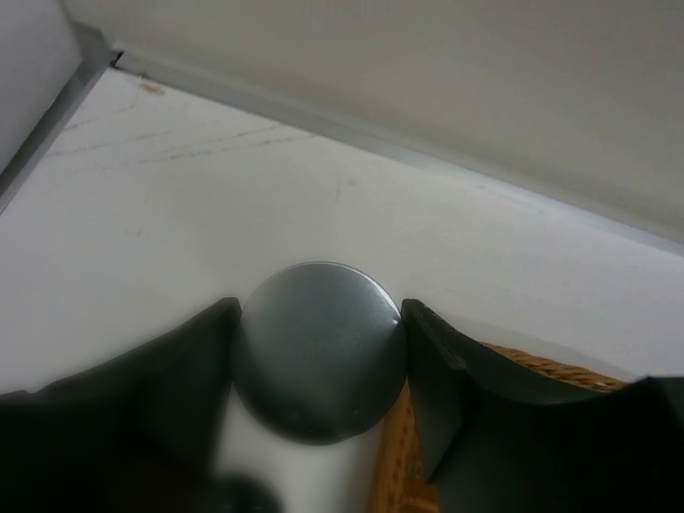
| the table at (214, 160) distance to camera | 436 mm |
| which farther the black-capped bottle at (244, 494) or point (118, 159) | point (118, 159) |
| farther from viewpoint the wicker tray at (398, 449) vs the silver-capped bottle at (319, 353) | the wicker tray |
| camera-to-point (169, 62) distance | 473 mm |
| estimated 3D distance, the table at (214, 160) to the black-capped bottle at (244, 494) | 322 mm |
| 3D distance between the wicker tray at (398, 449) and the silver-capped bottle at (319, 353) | 200 mm |
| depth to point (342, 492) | 337 mm |
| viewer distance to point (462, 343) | 100 mm |
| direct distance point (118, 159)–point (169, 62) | 137 mm |
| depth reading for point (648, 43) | 299 mm |
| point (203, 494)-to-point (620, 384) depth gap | 225 mm |
